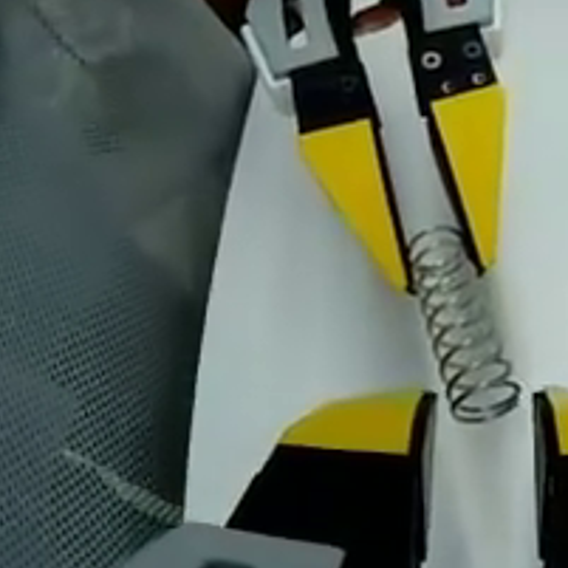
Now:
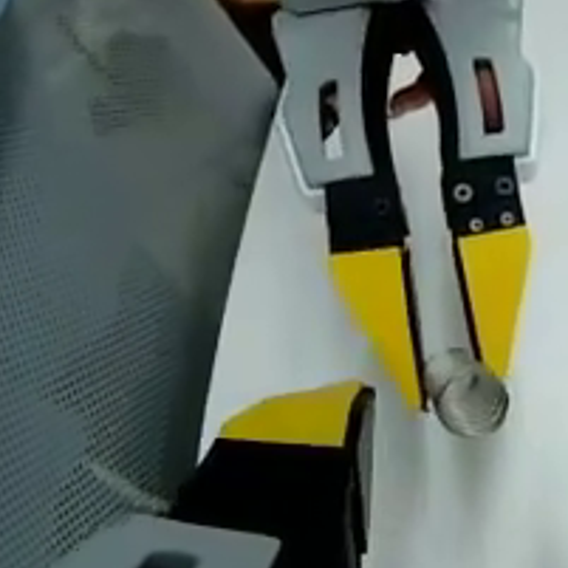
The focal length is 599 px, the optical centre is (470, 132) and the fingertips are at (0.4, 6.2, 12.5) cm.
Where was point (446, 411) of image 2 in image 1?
[437, 297]
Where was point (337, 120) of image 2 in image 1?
[301, 20]
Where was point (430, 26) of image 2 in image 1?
out of view
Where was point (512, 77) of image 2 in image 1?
out of view
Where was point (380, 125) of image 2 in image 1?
[343, 20]
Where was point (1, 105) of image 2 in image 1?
out of view
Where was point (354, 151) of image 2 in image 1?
[318, 40]
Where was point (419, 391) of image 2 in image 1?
[404, 270]
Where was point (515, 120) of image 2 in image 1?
out of view
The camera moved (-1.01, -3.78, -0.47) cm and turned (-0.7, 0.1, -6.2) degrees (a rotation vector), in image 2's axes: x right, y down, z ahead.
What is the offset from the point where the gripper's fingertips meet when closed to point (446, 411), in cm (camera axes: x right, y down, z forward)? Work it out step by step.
In image 1: (437, 297)
Lens distortion: too large to triangulate
Depth ~ 15.2 cm
Right of the camera ~ -0.6 cm
Down from the camera ~ 7.7 cm
Offset = (right, down, depth) - fingertips = (-0.6, 7.7, 15.2) - (0.4, 6.2, 12.5) = (-1.0, 1.5, 2.7) cm
Would the fingertips close on that exact spot? no
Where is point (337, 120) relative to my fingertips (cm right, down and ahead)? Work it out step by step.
In image 1: (301, 20)
Lens distortion: small
Corrected for the turn = (301, 20) rotated by (0.7, -0.1, 6.2) degrees = (313, -5)
Shift in y = -5 - 120 = -125 px
Pixels from centre = -5 - 132 = -137 px
Depth = (focal length * move down - pixels from centre * move ahead) / shift = (599 * (-3.78) - (-137) * (-0.47)) / (-125) = (-2264.22 - 64.39) / (-125) = -2328.61 / (-125) = 18.6 cm
Right of the camera = (x - centre x) * depth / focal length = (337 - 470) * 18.6 / 599 = -4.1 cm
Down from the camera = (y - centre y) * depth / focal length = (120 - 132) * 18.6 / 599 = -0.4 cm
Offset = (right, down, depth) - fingertips = (-4.1, -0.4, 18.6) - (0.4, 6.2, 12.5) = (-4.5, -6.6, 6.1) cm
Would the fingertips close on that exact spot? no
